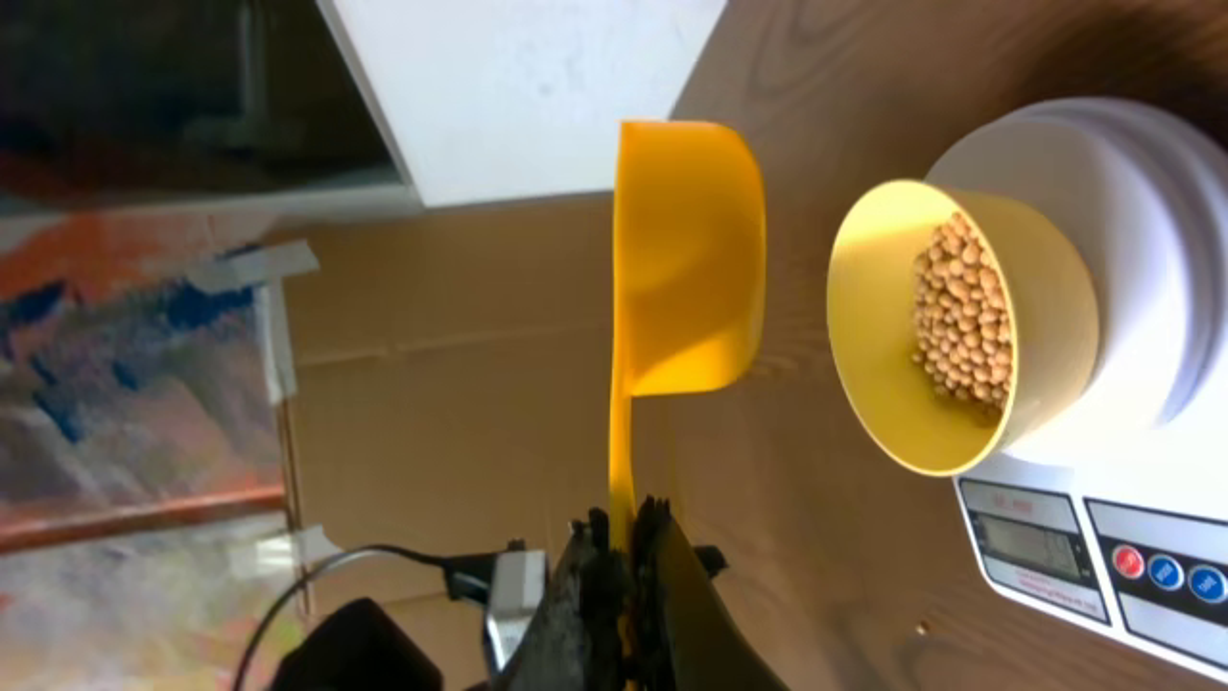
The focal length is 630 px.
### Move the pale-yellow bowl at <931, 434>, not the camera: which way, horizontally, gets it centred in the image?
A: right B: left
B

### Is the width of the pale-yellow bowl at <931, 434> shorter than 0.25 metres?
A: No B: Yes
B

### Must the white scale at <1094, 507> go left or right to be in the horizontal centre of the picture?
A: left B: right
A

